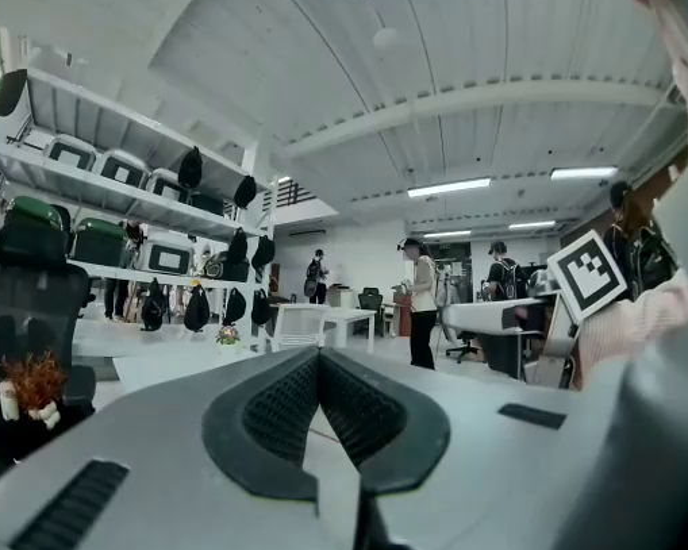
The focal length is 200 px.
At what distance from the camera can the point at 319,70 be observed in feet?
4.285

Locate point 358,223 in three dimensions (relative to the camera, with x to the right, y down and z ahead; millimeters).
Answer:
(384, -1263, 4945)

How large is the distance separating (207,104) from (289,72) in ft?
2.914

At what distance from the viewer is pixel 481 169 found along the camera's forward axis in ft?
8.979

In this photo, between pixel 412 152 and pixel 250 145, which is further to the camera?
pixel 412 152

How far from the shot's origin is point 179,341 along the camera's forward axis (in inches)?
38.74

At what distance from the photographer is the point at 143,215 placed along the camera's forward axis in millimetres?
1011

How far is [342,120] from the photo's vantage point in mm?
1982

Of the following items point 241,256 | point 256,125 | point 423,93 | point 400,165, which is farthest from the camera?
point 400,165

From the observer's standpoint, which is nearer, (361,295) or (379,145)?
(379,145)

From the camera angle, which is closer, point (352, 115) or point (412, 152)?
point (352, 115)

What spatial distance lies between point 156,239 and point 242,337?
3.064 feet

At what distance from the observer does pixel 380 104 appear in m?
1.740

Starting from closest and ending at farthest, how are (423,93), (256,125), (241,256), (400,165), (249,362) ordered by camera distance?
(249,362), (241,256), (423,93), (256,125), (400,165)

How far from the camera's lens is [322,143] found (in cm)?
214.1

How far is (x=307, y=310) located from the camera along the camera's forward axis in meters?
1.716

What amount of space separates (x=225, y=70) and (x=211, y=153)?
1.081m

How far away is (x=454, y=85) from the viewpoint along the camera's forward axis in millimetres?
1403

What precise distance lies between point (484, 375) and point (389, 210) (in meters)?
3.616

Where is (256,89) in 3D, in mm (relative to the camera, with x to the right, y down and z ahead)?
(-827, -1849, 1423)

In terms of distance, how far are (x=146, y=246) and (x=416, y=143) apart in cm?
302.3

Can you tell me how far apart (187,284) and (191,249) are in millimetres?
230

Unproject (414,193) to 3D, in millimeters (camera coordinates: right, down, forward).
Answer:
(1071, -1181, 2855)
